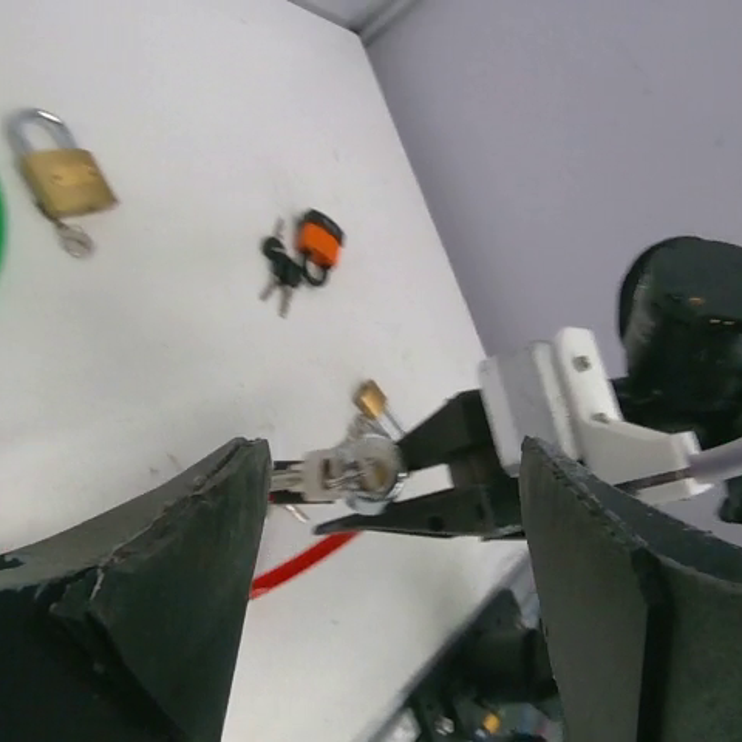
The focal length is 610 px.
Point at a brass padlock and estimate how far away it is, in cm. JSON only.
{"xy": [67, 181], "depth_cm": 38.3}
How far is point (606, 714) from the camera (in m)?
0.082
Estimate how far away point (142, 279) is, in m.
0.425
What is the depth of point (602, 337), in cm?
75.5
